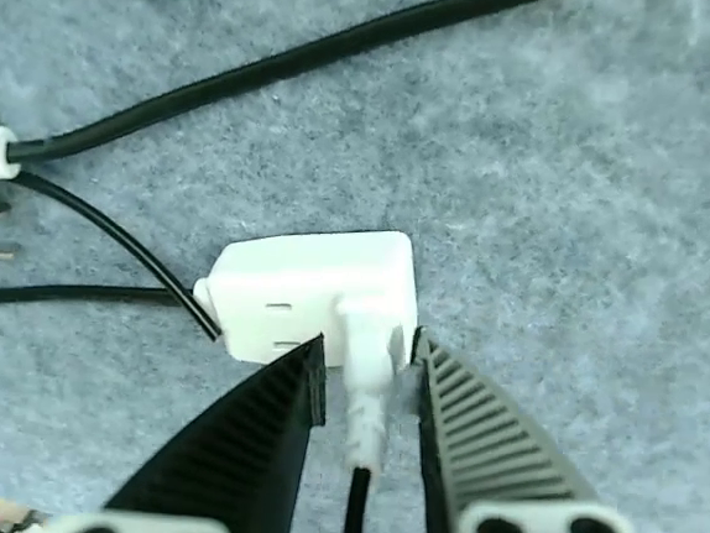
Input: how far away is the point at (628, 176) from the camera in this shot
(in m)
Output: 0.123
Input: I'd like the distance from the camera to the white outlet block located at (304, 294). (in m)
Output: 0.131
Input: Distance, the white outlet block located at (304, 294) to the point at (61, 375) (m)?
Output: 0.103
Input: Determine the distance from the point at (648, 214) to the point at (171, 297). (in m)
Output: 0.122
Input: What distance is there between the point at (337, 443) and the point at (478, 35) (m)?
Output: 0.128
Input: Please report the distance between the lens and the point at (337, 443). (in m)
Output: 0.181
